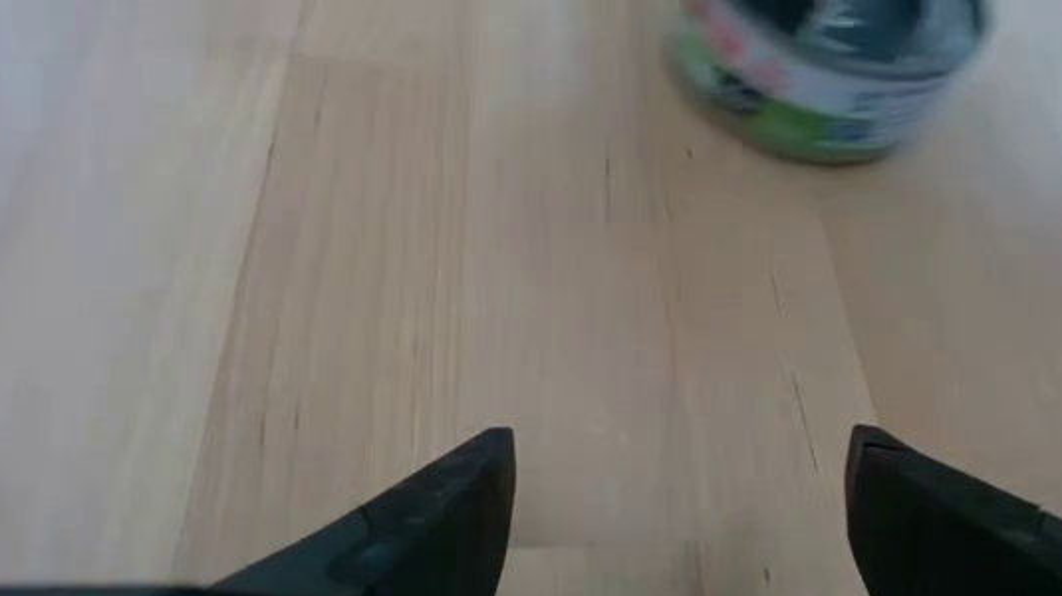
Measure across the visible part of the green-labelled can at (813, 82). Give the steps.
Real size ≈ 7.5 cm
Endpoints: (681, 82), (947, 82)
Size in the image = 947 - 681 = 266 px
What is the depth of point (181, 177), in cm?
15.3
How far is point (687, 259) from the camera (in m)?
0.17
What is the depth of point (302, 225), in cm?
15.2
